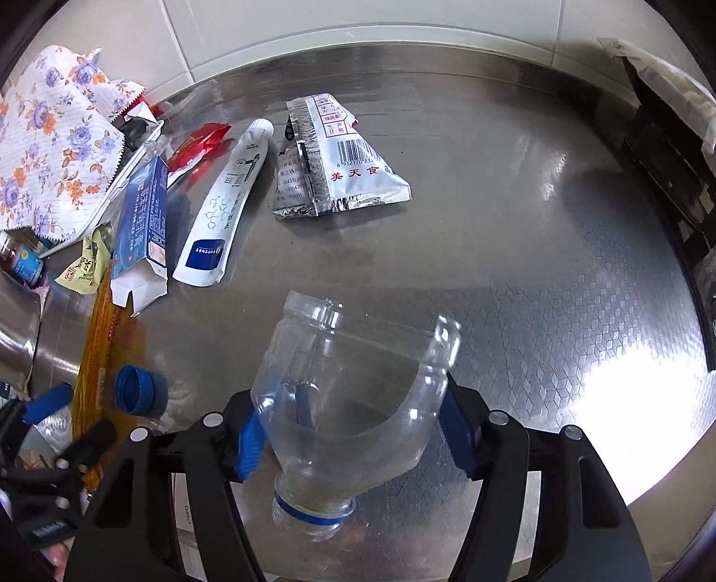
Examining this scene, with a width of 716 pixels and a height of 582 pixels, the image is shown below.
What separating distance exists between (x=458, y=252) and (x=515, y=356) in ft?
0.220

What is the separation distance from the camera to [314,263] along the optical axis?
0.512ft

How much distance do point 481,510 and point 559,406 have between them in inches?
3.96

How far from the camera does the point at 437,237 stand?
0.156 meters

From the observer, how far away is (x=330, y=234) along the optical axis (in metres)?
0.164

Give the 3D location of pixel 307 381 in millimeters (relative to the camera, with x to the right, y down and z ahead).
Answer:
(-24, 41, 123)

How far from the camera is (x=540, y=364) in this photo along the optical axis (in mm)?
116

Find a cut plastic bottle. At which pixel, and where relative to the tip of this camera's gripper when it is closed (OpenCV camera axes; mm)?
(349, 403), offset (-5, 12, -13)

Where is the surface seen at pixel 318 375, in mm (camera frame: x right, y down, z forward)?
(-18, 38, 124)

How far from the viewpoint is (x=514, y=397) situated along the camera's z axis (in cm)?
11.1

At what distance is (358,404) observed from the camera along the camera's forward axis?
11.6 centimetres

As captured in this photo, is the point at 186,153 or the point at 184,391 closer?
the point at 184,391

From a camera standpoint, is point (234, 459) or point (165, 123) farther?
point (165, 123)

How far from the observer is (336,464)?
82 mm

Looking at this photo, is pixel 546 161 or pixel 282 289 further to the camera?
pixel 546 161

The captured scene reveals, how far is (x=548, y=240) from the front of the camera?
0.149m

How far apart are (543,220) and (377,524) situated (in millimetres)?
209

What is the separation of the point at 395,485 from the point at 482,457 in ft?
0.191
